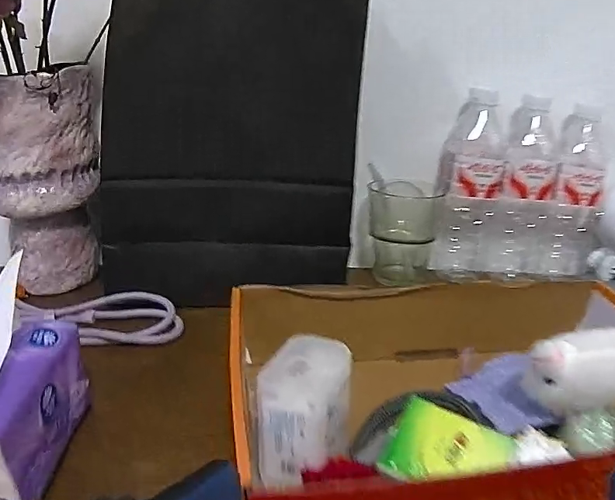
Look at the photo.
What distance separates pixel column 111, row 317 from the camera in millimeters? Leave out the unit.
551
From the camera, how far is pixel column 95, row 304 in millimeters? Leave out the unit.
551
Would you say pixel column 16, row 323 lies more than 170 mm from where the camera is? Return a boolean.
True
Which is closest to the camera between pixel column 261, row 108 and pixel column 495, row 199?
pixel column 261, row 108
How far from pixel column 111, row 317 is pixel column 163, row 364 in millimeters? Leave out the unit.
105
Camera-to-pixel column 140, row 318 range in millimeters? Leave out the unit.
552
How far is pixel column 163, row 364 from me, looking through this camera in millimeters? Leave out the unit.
482
